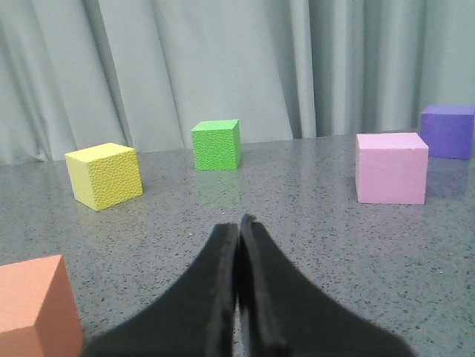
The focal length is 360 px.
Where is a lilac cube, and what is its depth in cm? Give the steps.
Pixel: (446, 124)
Edge pixels: (445, 157), (449, 105)
Size in the image = sqrt((449 - 445)^2 + (157 - 105)^2) = 52 px
Physical size ≈ 7.1 cm
Depth = focal length * physical size / size in the image = 360 * 7.1 / 52 = 49.2 cm
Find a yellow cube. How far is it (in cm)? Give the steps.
Pixel: (105, 174)
Edge pixels: (72, 184), (138, 168)
Size in the image = sqrt((138 - 72)^2 + (184 - 168)^2) = 68 px
Physical size ≈ 8.3 cm
Depth = focal length * physical size / size in the image = 360 * 8.3 / 68 = 43.9 cm
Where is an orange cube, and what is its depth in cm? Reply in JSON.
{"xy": [40, 325], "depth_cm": 16.4}
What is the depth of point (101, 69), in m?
0.613
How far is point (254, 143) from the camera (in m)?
0.649
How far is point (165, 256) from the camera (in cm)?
31.4
